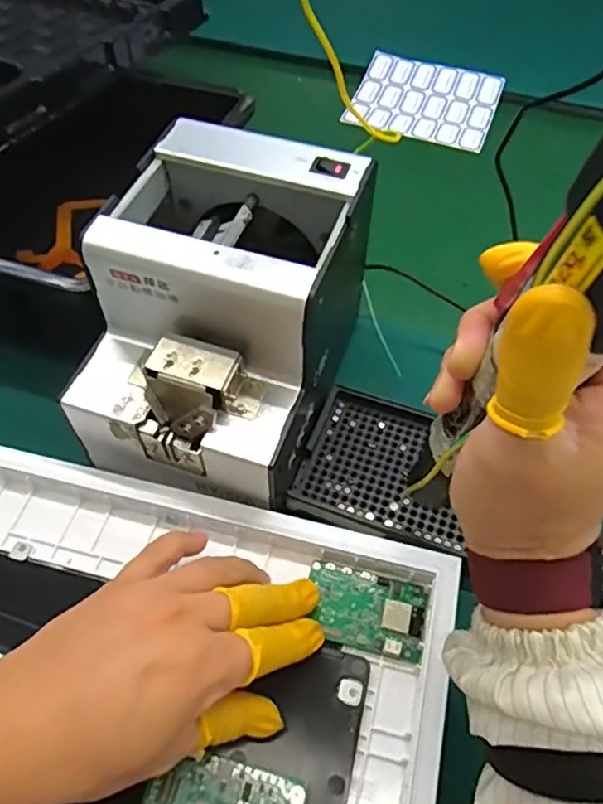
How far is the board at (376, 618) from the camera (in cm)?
32.9
